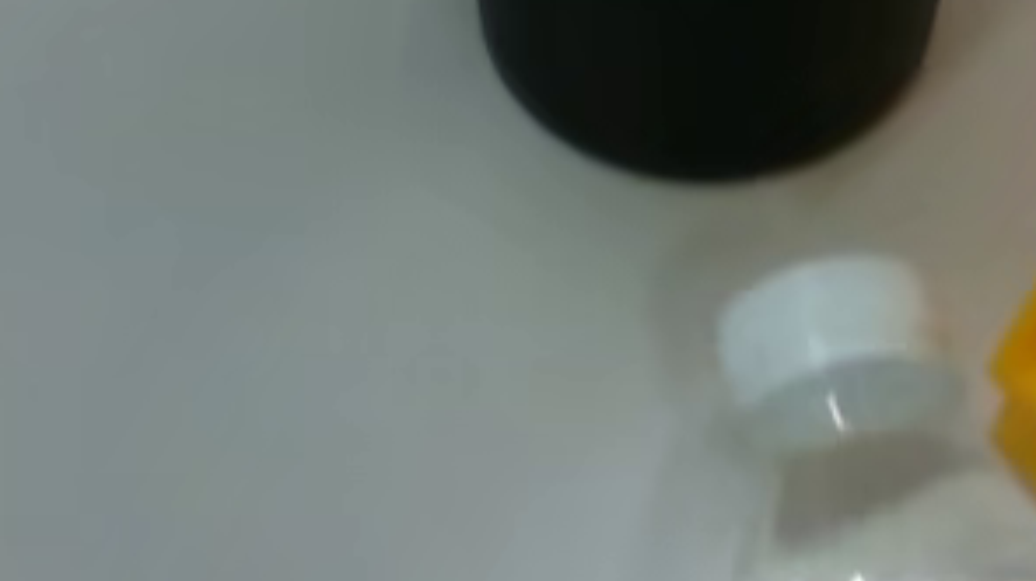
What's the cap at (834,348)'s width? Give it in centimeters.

3.1cm

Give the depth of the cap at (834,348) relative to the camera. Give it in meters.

0.292m

